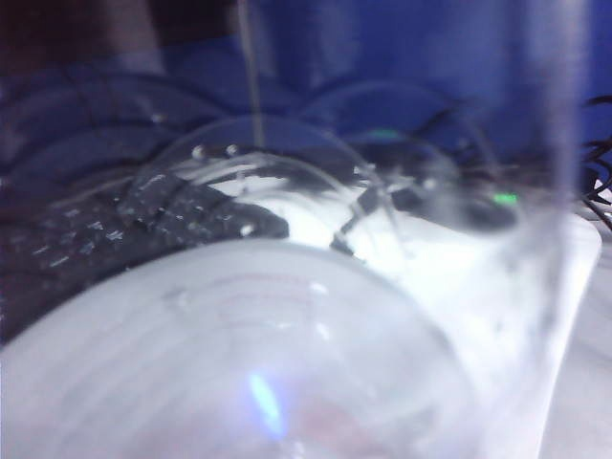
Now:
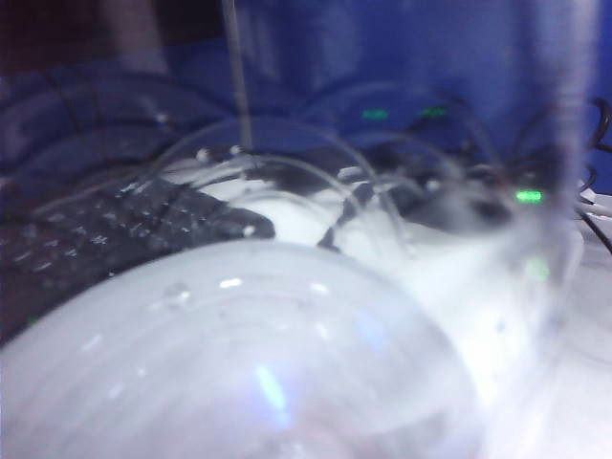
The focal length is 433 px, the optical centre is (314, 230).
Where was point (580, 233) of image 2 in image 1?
[599, 233]
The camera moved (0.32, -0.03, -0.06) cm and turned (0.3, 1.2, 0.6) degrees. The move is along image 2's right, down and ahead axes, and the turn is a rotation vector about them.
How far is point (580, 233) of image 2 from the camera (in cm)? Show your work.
In image 1: (599, 233)
Lens distortion: small
Corrected for the turn = (599, 233) rotated by (-0.3, -1.2, -0.6) degrees = (586, 232)
Disparity in x = 586 - 580 = 6 px, too small to triangulate
Depth: about 32.5 cm
